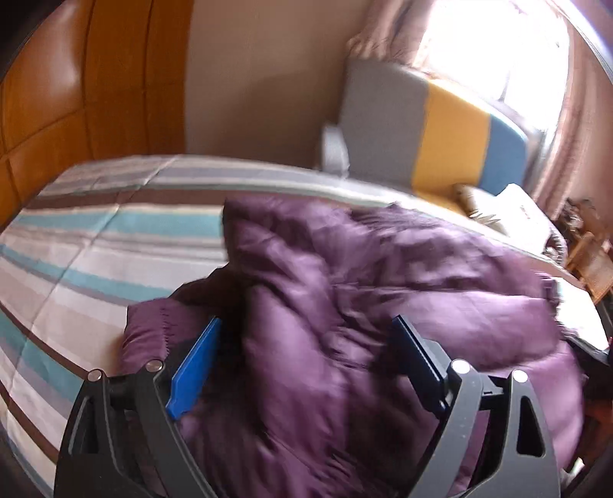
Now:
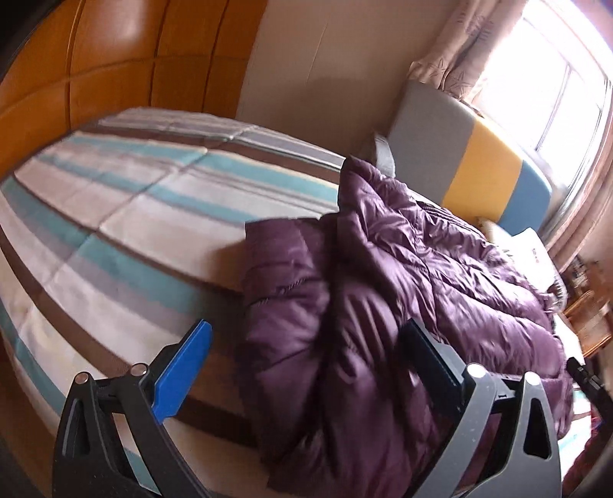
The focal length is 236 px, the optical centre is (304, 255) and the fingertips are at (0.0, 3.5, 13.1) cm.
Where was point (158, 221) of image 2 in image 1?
[70, 313]
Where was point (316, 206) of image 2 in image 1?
[218, 251]
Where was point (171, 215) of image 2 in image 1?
[79, 303]
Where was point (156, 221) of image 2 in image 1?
[68, 313]
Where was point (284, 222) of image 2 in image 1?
[152, 306]
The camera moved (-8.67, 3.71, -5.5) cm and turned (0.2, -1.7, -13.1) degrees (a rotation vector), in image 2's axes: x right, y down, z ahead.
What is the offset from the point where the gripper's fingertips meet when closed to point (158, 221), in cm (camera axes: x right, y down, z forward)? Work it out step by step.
Same point in image 1: (70, 313)
Lens distortion: too large to triangulate
Estimated depth ≈ 19.3 cm
Right of the camera ≈ -14.0 cm
Down from the camera ≈ -3.2 cm
Offset = (right, down, depth) − fingertips = (-14.0, -3.2, 19.3) − (0.0, 3.5, 13.1) = (-14.0, -6.7, 6.2) cm
Would the fingertips close on that exact spot? no
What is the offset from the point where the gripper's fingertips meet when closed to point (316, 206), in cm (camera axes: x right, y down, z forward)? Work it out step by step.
Same point in image 1: (218, 251)
Lens distortion: small
With the camera's turn undone = (218, 251) rotated by (-0.2, 1.7, 13.1) degrees = (229, 233)
Shift in x = 229 − 316 = -87 px
Pixels from centre = 229 − 304 = -75 px
Depth = (focal length × move right − pixels from centre × move ahead) / shift = (236 × (-8.67) − (-75) × (-5.5)) / (-87) = (-2046.12 − 412.5) / (-87) = -2458.62 / (-87) = 28.3 cm
Right of the camera = (x − centre x) × depth / focal length = (316 − 304) × 28.3 / 236 = 1.4 cm
Down from the camera = (y − centre y) × depth / focal length = (206 − 255) × 28.3 / 236 = -5.9 cm
Offset = (right, down, depth) − fingertips = (1.4, -5.9, 28.3) − (0.0, 3.5, 13.1) = (1.4, -9.4, 15.2) cm
Would the fingertips close on that exact spot? no
